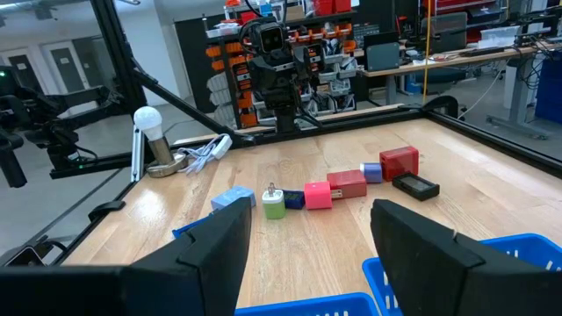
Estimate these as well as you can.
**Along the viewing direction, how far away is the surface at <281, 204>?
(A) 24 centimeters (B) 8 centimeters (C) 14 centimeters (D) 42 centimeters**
D

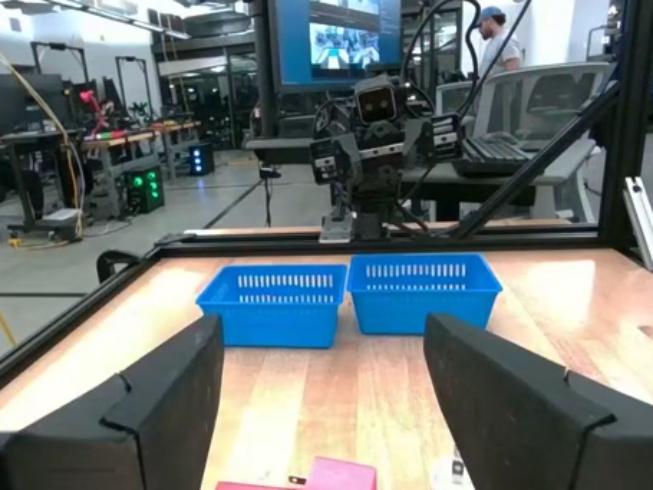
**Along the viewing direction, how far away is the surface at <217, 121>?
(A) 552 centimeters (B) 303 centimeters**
A

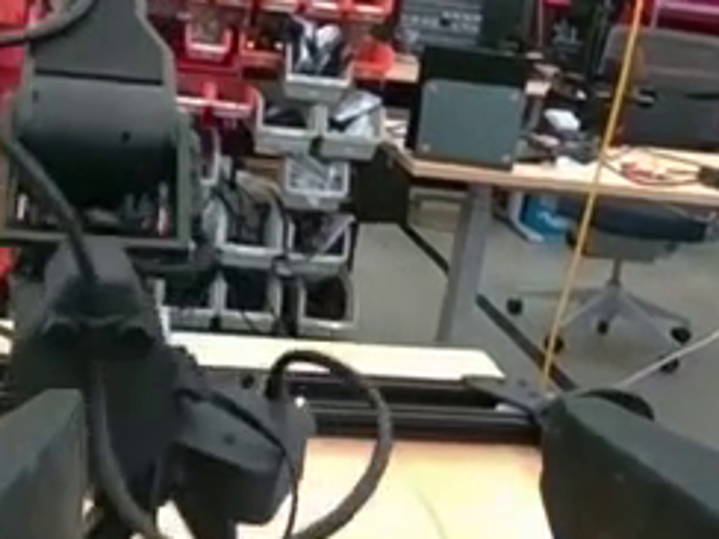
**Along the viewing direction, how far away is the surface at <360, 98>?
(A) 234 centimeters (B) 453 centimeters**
A

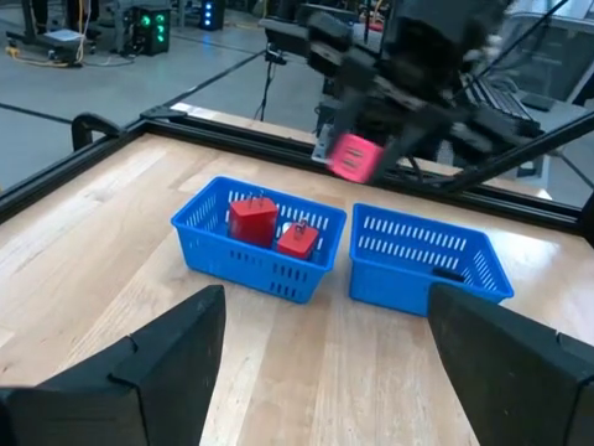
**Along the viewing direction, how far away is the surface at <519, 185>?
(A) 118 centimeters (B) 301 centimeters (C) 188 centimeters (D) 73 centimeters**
D

